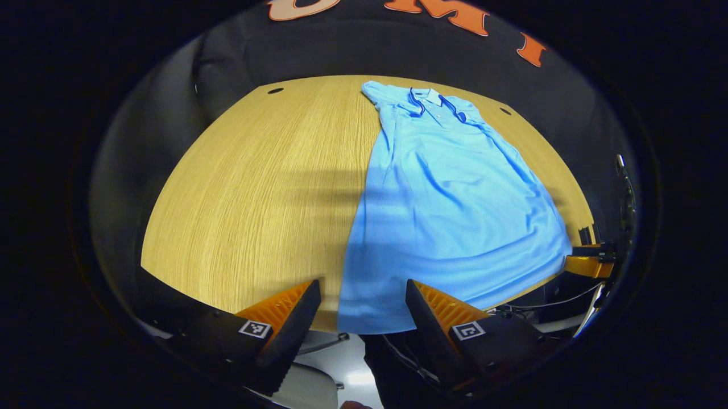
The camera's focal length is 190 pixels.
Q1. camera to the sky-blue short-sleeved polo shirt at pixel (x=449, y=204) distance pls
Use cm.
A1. Around 20.9 cm.

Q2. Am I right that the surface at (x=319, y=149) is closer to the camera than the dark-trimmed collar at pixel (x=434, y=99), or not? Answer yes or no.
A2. yes

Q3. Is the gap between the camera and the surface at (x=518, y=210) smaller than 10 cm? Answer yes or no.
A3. no

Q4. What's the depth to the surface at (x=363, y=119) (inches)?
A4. Roughly 12.1 in.

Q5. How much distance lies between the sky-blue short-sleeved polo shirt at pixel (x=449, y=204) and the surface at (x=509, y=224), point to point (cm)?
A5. Somewhere around 10.6 cm.

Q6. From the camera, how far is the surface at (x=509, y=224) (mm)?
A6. Somewhere near 196 mm.

